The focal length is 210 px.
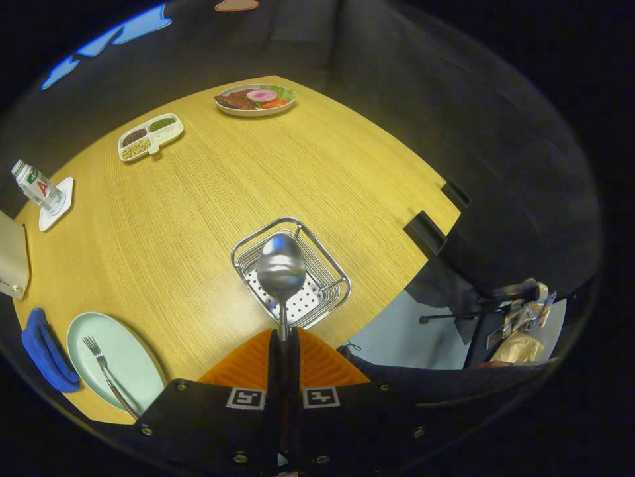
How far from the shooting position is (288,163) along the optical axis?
0.337 metres

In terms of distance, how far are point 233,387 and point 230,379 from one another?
0.014m

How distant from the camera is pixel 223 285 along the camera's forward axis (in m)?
0.236

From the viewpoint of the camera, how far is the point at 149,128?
1.016 feet

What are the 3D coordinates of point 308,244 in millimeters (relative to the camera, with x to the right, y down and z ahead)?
(-11, 8, 263)

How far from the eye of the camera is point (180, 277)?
22.5 cm

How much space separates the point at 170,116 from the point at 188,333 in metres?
0.528

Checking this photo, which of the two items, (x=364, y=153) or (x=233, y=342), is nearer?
(x=233, y=342)

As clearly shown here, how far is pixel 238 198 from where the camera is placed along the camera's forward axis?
0.290m

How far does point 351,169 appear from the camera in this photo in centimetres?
35.2

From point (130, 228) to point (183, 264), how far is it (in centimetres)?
12.4

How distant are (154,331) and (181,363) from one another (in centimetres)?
5.9

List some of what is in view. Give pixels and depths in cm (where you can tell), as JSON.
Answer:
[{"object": "fork", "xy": [102, 365]}, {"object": "worktop", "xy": [229, 179], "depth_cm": 30.1}, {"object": "spoon", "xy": [281, 270]}, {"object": "plate", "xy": [137, 361], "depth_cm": 14.7}, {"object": "wire cutlery holder", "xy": [335, 281]}]

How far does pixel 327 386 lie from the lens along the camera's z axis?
0.240ft

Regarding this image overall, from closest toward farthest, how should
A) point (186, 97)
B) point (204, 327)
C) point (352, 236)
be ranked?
1. point (204, 327)
2. point (352, 236)
3. point (186, 97)

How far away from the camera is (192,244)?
0.809 ft

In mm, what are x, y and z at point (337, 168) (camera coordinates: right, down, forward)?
(37, -137, 348)

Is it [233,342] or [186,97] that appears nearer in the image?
[233,342]
